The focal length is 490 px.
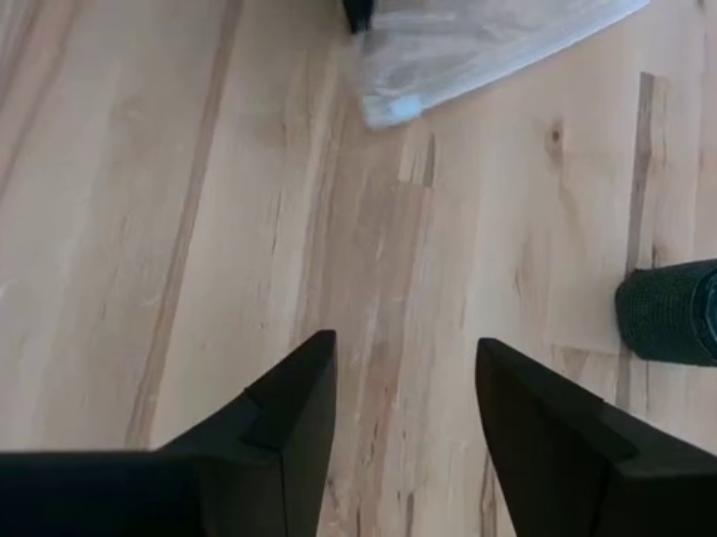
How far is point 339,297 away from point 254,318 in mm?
39

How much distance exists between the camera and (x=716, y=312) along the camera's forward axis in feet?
0.68

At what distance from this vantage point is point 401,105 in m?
0.24

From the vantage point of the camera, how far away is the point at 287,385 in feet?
0.25

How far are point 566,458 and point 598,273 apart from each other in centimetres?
21.3

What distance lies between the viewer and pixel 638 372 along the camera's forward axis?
9.99 inches

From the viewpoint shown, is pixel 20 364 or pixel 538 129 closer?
pixel 20 364

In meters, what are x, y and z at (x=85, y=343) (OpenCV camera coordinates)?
(-0.112, 0.031, 0.199)

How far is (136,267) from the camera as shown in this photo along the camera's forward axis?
206 mm

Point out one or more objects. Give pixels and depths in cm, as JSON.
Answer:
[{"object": "dark green bandage roll", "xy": [701, 312], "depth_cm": 20.7}]

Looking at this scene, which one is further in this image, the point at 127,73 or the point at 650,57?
the point at 650,57

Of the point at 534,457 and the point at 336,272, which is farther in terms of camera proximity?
the point at 336,272

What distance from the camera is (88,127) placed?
20.8 centimetres

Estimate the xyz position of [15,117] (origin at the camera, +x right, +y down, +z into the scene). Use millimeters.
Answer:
(-143, -63, 202)

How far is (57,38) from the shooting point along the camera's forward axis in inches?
8.24

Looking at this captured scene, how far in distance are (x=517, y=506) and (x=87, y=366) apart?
0.589 feet

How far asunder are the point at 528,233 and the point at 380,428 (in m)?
0.12

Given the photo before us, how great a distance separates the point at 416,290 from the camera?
9.13 inches
